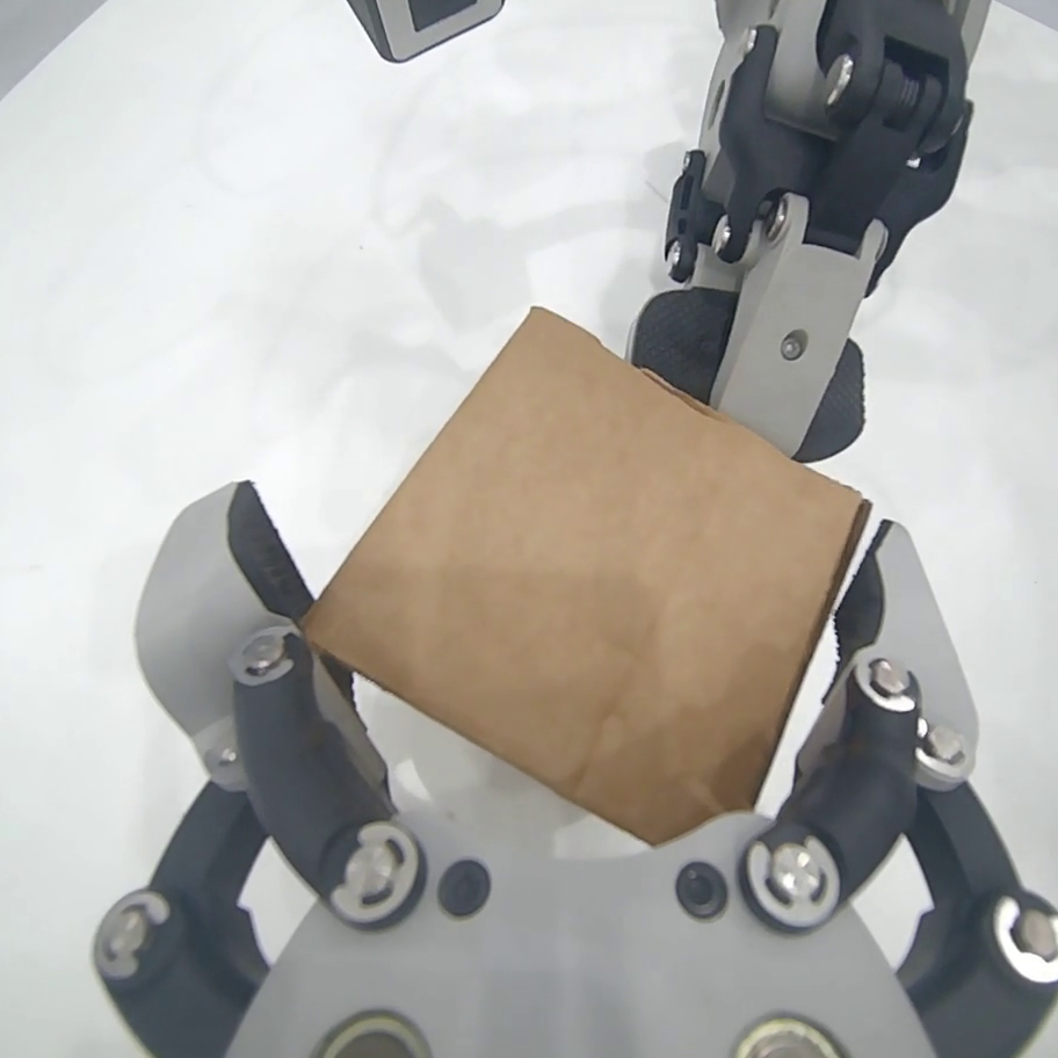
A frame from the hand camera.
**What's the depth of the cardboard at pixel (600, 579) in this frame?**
97 mm.

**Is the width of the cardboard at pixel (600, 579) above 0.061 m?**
Yes.

